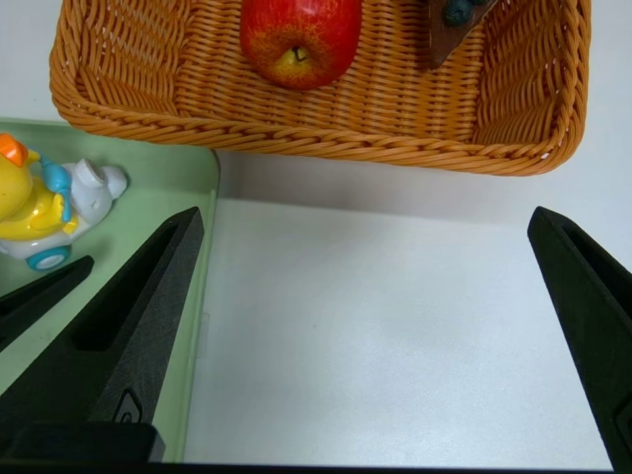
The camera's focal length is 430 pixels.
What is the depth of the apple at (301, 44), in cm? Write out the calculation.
Physical size ≈ 7.1 cm
Opposite edges: (241, 44), (357, 44)
Size in pixels = 357 - 241 = 116 px
Distance = focal length × physical size / size in pixels = 430 × 7.1 / 116 = 26.3 cm
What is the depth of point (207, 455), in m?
0.283
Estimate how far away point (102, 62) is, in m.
0.261
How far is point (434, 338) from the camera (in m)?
0.293
